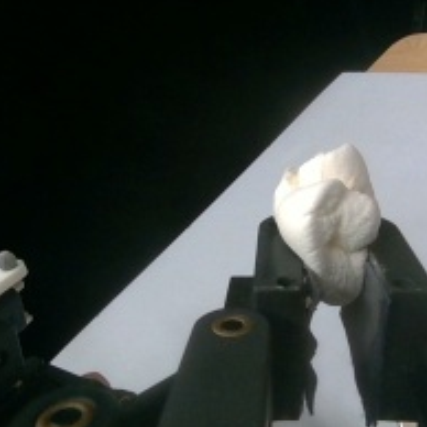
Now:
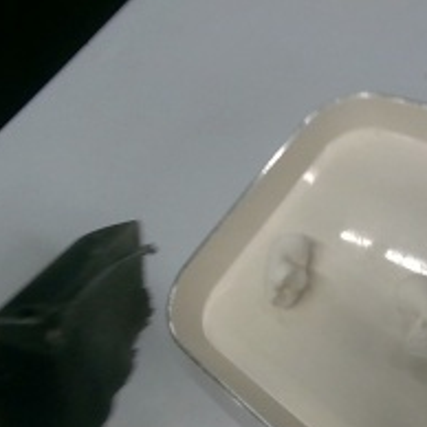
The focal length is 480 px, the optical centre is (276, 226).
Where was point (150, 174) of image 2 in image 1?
hidden
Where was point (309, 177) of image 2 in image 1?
out of view
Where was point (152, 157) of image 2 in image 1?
hidden
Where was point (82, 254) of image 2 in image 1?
on the gripper
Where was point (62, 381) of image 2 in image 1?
on the gripper
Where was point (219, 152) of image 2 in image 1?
[420, 257]
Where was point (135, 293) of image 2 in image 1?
on the gripper
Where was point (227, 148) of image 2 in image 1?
out of view
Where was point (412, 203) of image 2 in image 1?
out of view
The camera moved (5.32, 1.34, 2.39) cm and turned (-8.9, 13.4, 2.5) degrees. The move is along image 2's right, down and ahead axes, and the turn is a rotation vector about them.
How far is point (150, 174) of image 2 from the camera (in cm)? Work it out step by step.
Same point in image 1: hidden, so can't triangulate
Depth by eye ≈ 30.7 cm
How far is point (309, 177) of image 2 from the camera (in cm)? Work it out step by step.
Same point in image 1: out of view, so can't triangulate
Depth by eye ≈ 24.6 cm
